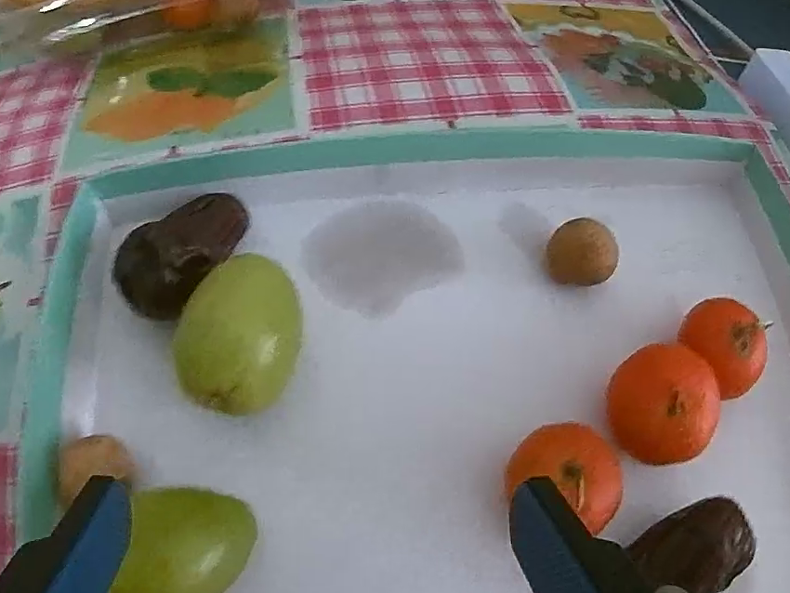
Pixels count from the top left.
<question>To spot the smooth green fruit at (238,336) near the beginning of an edge-to-edge sweep of the photo, should the sweep begin at the right or left edge?
a: left
b: right</question>
<answer>a</answer>
<question>If the smooth green fruit at (238,336) rolls and bumps the orange at (662,391), does the orange at (662,391) get pushed left or right as the camera sees it?
a: left
b: right</question>
<answer>b</answer>
